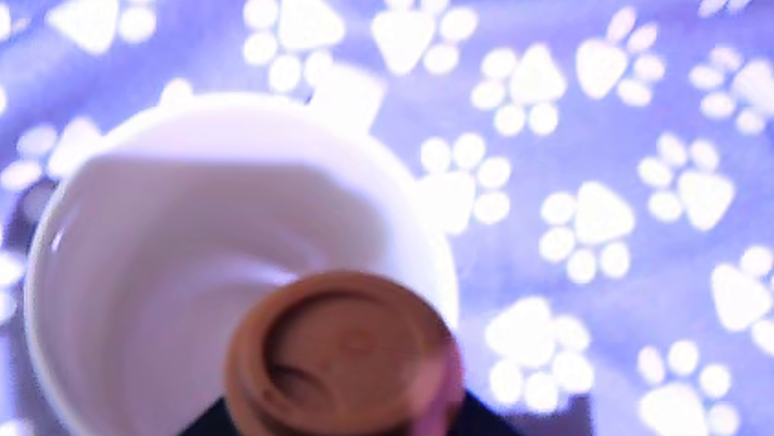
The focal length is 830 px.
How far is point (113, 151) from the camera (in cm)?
16.6
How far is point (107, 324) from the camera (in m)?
0.190
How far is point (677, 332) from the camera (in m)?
0.251
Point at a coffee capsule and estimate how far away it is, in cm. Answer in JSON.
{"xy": [342, 387], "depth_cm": 9.1}
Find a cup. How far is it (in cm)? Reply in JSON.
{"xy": [238, 278], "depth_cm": 21.7}
